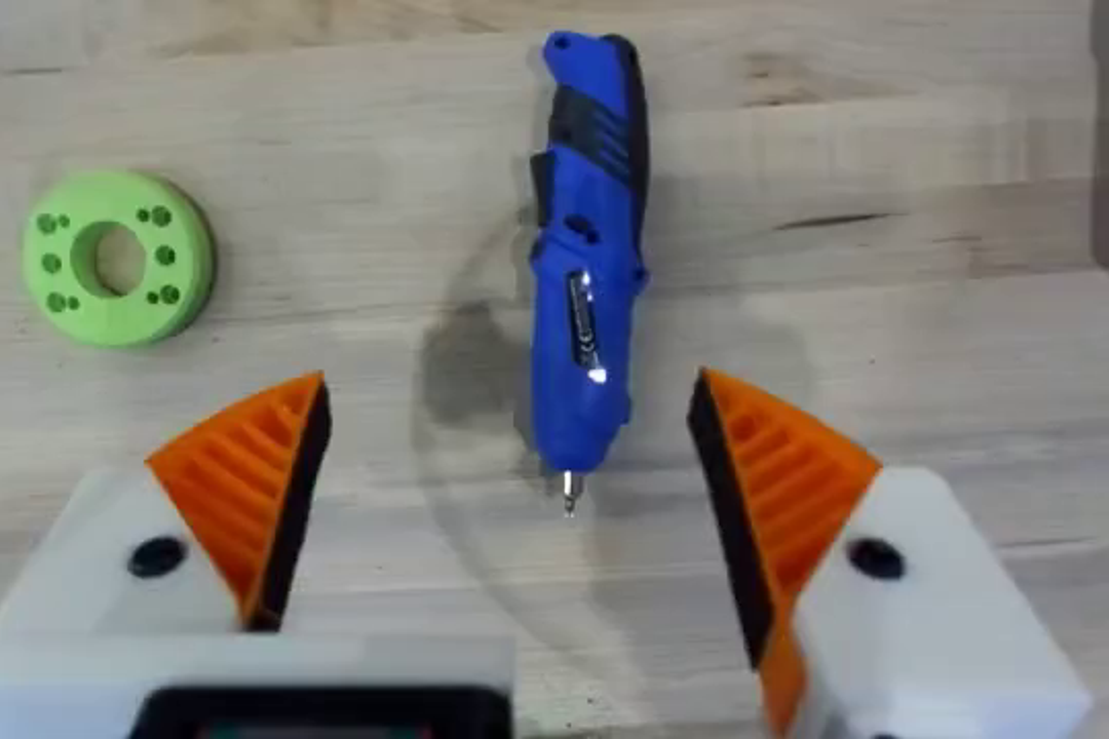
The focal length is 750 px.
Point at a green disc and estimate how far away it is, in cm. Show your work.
Pixel: (99, 202)
Edges: (23, 259), (212, 259)
Apparent size = 212 - 23 = 189 px
Physical size ≈ 9.2 cm
Depth = focal length · physical size / apparent size = 750 · 9.2 / 189 = 36.5 cm
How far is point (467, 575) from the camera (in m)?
0.400
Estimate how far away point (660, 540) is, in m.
0.394
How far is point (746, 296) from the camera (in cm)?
37.9
